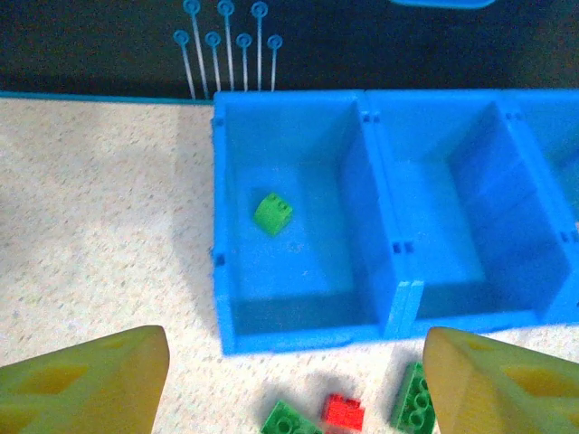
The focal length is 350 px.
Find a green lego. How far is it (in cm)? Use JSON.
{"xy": [272, 216], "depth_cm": 38.4}
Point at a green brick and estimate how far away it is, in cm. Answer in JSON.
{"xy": [284, 420], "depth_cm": 30.7}
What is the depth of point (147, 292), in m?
0.365
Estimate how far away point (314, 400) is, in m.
0.334
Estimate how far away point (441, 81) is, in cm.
48.3
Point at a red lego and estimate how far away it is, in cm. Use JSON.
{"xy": [342, 413], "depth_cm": 30.5}
